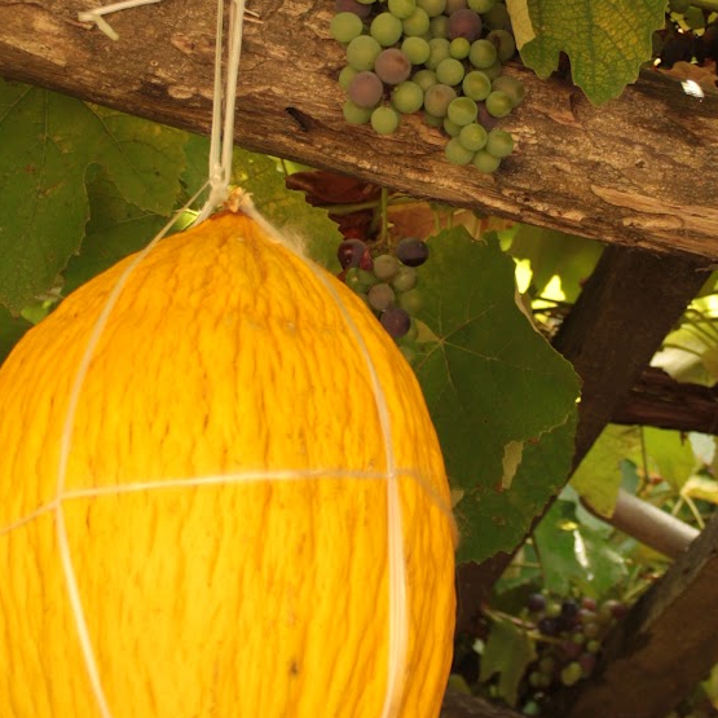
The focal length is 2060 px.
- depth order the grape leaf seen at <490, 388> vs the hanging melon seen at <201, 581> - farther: The grape leaf
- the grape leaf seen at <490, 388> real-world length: 14.2 centimeters
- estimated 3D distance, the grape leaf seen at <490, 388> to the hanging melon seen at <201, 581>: 31.6 centimeters
